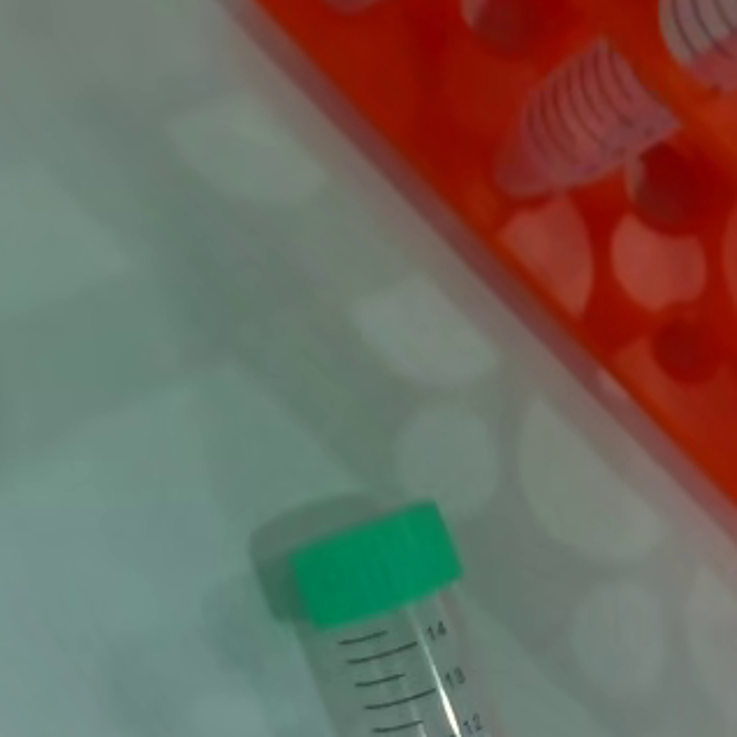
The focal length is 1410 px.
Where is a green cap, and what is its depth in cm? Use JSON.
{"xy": [371, 568], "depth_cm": 17.8}
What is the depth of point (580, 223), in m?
0.211
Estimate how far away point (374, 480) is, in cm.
20.1
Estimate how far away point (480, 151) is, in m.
0.207
